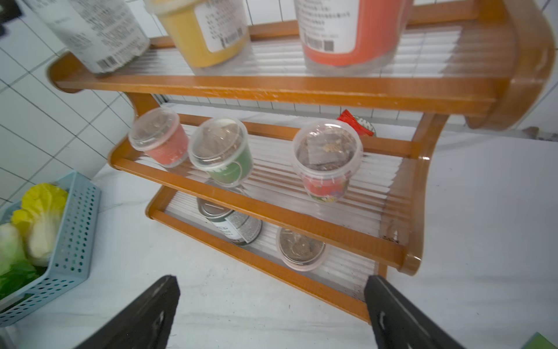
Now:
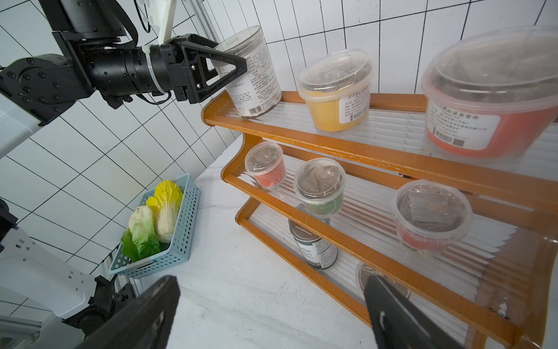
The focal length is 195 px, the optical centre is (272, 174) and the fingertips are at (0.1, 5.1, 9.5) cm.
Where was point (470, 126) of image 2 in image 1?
[333, 13]
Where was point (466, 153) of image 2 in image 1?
[339, 61]
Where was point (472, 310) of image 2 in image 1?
[370, 244]
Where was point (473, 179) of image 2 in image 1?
[347, 88]
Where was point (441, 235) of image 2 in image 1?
[335, 173]
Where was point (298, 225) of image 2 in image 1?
[206, 201]
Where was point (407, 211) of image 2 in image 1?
[305, 156]
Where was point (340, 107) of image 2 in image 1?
[200, 23]
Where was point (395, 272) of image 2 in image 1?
[304, 226]
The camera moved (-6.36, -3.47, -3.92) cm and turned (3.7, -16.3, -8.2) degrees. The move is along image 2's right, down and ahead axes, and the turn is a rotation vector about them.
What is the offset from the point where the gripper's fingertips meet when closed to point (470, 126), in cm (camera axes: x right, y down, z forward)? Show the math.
In image 1: (333, 13)
Lens distortion: small
With the camera's turn undone = (333, 13) rotated by (-3.7, 16.3, 8.2) degrees = (422, 25)
Parallax in y = 25 − 126 = -101 px
Pixels from centre = 25 − 174 = -149 px
Depth = (focal length × move down − pixels from centre × move ahead) ÷ parallax = (195 × (-3.47) − (-149) × (-3.92)) ÷ (-101) = (-676.65 − 584.08) ÷ (-101) = -1260.73 ÷ (-101) = 12.5 cm
Right of the camera ≈ 12.7 cm
Down from the camera ≈ -2.9 cm
Offset = (right, down, depth) − fingertips = (12.7, -2.9, 12.5) − (0.1, 5.1, 9.5) = (12.6, -8.0, 3.0) cm
Would closing now pinch that exact spot? no
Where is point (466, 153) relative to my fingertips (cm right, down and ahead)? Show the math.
In image 1: (339, 61)
Lens distortion: small
With the camera's turn undone = (339, 61) rotated by (-3.7, 16.3, 8.2) degrees = (424, 76)
Parallax in y = 76 − 153 = -77 px
Pixels from centre = 76 − 174 = -98 px
Depth = (focal length × move down − pixels from centre × move ahead) ÷ parallax = (195 × (-3.47) − (-98) × (-3.92)) ÷ (-77) = (-676.65 − 384.16) ÷ (-77) = -1060.81 ÷ (-77) = 13.8 cm
Right of the camera = (x − centre x) × depth ÷ focal length = (466 − 272) × 13.8 ÷ 195 = 13.7 cm
Down from the camera = (y − centre y) × depth ÷ focal length = (153 − 174) × 13.8 ÷ 195 = -1.5 cm
Offset = (right, down, depth) − fingertips = (13.7, -1.5, 13.8) − (0.1, 5.1, 9.5) = (13.6, -6.6, 4.3) cm
Would closing now pinch that exact spot? no
